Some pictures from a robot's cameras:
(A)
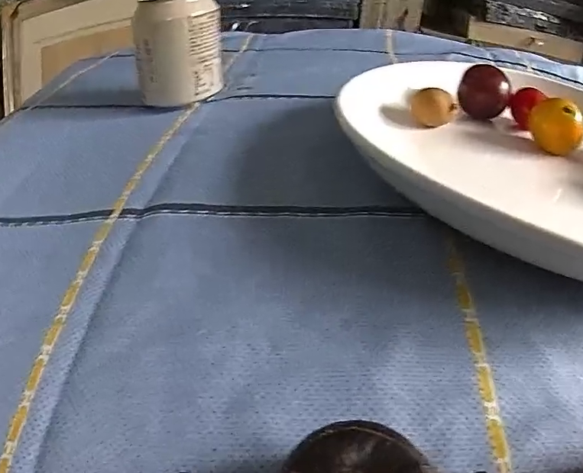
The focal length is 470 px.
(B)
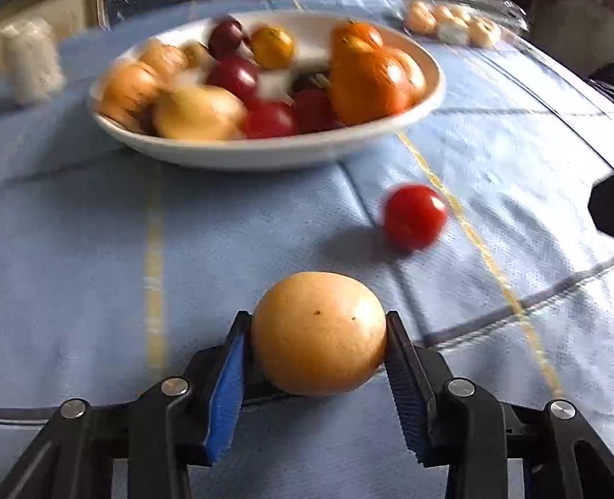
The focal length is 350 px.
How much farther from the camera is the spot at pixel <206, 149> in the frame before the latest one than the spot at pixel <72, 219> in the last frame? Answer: 10.8 centimeters
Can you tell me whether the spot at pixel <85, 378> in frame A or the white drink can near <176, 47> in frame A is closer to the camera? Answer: the spot at pixel <85, 378> in frame A
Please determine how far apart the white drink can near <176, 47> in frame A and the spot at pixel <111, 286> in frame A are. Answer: 20.8 centimeters
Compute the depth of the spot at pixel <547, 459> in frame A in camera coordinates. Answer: 11.6 centimeters
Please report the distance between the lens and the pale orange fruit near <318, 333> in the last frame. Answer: 10.0 centimeters
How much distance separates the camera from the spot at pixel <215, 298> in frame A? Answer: 17.6 centimeters
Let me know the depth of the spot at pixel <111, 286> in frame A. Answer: 18.6 centimeters
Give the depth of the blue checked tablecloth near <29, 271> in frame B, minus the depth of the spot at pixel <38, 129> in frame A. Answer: -18.5 centimeters
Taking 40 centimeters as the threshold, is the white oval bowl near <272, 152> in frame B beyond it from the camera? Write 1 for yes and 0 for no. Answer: 0
